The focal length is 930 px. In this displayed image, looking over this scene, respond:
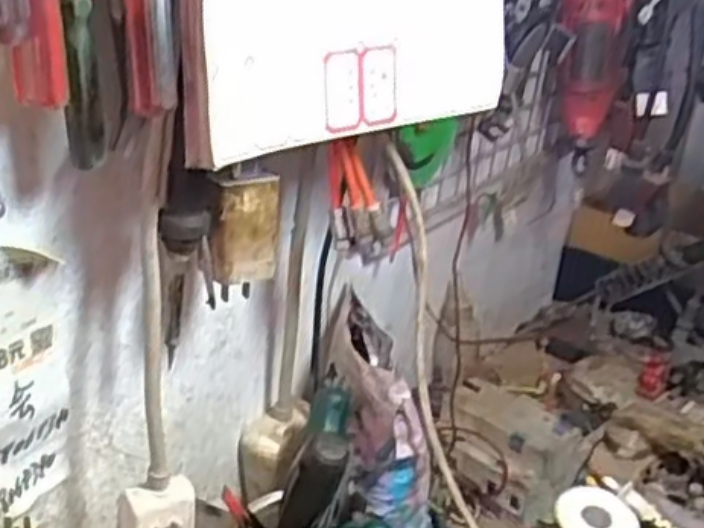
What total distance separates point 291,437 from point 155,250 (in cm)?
23.4

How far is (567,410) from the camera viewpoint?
828 millimetres

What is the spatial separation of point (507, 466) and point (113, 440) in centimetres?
30.6

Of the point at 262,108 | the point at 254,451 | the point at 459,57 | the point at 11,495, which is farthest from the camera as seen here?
the point at 254,451

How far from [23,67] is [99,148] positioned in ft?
0.21

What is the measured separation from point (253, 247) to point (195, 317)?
10.2cm

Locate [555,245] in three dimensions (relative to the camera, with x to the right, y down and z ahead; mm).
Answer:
(219, -20, 1056)

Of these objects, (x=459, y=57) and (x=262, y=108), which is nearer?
(x=262, y=108)

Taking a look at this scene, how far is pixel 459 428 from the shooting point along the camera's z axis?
719 millimetres

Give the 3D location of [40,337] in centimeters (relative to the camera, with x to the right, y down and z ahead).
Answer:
(-15.7, 3.7, 45.0)

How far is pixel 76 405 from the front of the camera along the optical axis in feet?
1.60

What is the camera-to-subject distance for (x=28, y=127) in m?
0.39

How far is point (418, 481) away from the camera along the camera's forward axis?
65.2cm

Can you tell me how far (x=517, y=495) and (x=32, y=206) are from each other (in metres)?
0.43

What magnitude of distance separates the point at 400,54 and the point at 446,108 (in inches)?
1.74

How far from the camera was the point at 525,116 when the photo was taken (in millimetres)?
864

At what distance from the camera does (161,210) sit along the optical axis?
437mm

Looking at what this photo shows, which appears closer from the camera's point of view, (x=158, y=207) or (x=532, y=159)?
(x=158, y=207)

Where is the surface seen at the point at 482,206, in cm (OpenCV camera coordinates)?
(11.0, -4.9, 82.0)

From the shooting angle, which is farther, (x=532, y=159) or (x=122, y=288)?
(x=532, y=159)

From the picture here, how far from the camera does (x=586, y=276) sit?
3.584 feet

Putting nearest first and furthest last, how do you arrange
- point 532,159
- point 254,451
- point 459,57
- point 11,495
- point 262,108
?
point 262,108 < point 11,495 < point 459,57 < point 254,451 < point 532,159

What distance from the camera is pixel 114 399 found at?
515 millimetres
